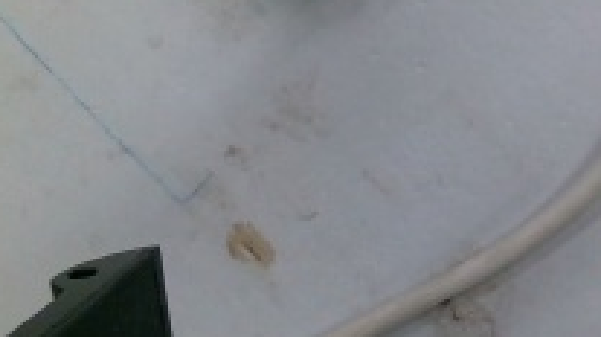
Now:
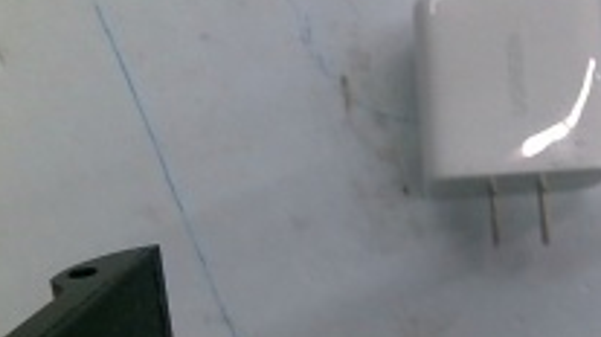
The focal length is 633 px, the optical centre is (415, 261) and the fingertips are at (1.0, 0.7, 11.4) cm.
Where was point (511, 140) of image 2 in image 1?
out of view
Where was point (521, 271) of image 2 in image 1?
[361, 10]
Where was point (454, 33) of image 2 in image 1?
out of view
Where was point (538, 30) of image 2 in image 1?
out of view
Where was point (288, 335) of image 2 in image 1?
[183, 142]
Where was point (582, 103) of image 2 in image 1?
out of view
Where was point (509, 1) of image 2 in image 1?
out of view
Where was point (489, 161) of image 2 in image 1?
out of view
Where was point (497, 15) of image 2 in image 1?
out of view
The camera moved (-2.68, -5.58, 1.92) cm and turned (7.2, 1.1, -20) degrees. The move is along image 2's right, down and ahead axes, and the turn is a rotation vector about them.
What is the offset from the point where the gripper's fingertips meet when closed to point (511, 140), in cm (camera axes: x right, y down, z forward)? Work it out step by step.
Same point in image 1: out of view, so can't triangulate
Depth by eye ≈ 15.2 cm
Right of the camera = (x - centre x) * depth / focal length = (511 - 415) * 15.2 / 633 = 2.3 cm
Down from the camera = (y - centre y) * depth / focal length = (140 - 261) * 15.2 / 633 = -2.9 cm
Offset = (right, down, depth) - fingertips = (2.3, -2.9, 15.2) - (1.0, 0.7, 11.4) = (1.3, -3.6, 3.8) cm
Between the fingers? no
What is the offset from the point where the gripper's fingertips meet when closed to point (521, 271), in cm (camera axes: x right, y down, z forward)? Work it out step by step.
Same point in image 1: (361, 10)
Lens distortion: small
Without the rotation = (361, 10) rotated by (-7.2, -1.1, 20) degrees = (424, 91)
Parallax in y = 91 - 271 = -180 px
Pixels from centre = 91 - 261 = -170 px
Depth = (focal length * move down - pixels from centre * move ahead) / parallax = (633 * (-5.58) - (-170) * 1.92) / (-180) = (-3532.14 - (-326.4)) / (-180) = -3205.74 / (-180) = 17.8 cm
Right of the camera = (x - centre x) * depth / focal length = (521 - 415) * 17.8 / 633 = 3.0 cm
Down from the camera = (y - centre y) * depth / focal length = (271 - 261) * 17.8 / 633 = 0.3 cm
Offset = (right, down, depth) - fingertips = (3.0, 0.3, 17.8) - (1.0, 0.7, 11.4) = (2.0, -0.4, 6.4) cm
Between the fingers? no
